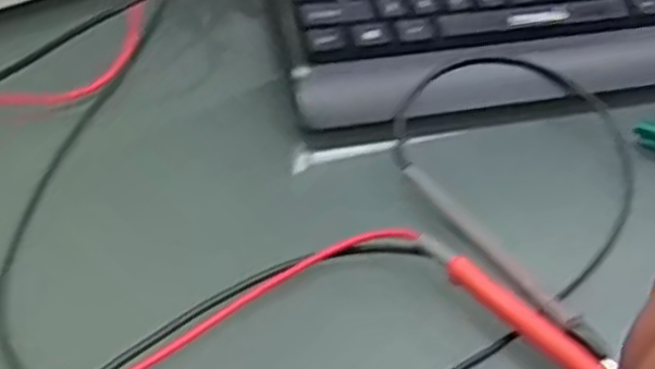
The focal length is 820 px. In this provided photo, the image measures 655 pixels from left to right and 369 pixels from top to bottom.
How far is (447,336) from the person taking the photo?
36.6 cm

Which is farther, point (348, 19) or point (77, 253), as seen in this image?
point (77, 253)

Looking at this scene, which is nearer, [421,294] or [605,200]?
[421,294]

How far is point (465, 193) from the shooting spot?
46.2 cm

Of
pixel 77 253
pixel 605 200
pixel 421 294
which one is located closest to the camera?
pixel 421 294

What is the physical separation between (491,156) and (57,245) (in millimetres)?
253

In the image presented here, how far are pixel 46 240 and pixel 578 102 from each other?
1.010 ft

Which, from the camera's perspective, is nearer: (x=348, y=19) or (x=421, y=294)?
(x=421, y=294)

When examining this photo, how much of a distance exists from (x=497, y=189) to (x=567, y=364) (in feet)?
0.473

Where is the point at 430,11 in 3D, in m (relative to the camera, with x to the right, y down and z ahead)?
(0.057, -0.096, 0.447)

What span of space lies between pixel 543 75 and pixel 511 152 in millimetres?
46

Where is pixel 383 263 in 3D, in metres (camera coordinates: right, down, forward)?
(0.026, 0.036, 0.369)

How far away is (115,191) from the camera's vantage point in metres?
0.512

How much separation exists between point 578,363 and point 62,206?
0.308 meters

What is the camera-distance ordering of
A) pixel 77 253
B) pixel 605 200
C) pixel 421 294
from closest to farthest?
1. pixel 421 294
2. pixel 605 200
3. pixel 77 253

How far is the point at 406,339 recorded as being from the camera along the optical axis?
1.216 feet

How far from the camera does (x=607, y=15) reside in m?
0.448

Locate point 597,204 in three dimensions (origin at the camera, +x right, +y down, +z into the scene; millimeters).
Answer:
(142, 10, 418)

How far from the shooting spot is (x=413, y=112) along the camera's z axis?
0.422 meters

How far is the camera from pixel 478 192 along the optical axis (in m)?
0.458

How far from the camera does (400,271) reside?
0.368 metres

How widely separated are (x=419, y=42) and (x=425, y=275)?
0.136 metres

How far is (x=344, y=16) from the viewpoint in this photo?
43.9 centimetres
